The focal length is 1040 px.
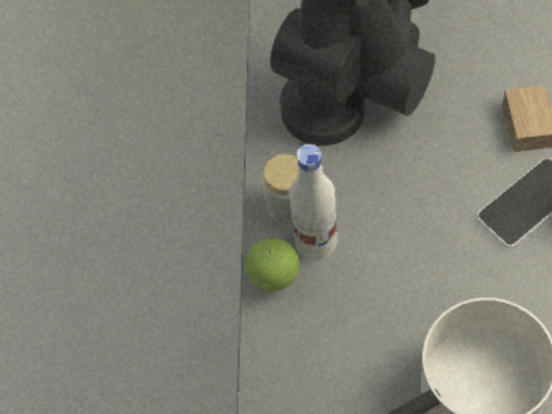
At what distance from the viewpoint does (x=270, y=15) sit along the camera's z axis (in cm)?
169.4

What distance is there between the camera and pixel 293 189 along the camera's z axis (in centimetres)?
135.2

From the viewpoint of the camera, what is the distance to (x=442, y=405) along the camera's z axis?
4.148ft

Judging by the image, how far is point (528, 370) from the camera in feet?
4.476

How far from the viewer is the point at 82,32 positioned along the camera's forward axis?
2634 mm

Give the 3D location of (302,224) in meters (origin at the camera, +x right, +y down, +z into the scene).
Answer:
(0.036, 0.023, 1.389)

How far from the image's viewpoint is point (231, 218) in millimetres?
2346

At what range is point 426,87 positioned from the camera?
1545 millimetres

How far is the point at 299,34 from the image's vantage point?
1436mm

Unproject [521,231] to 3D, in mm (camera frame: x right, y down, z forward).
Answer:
(351, 34, 1463)

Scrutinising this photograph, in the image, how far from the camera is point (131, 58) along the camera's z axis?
258.3 cm

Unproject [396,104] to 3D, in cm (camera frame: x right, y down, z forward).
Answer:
(17.3, -14.6, 149.1)
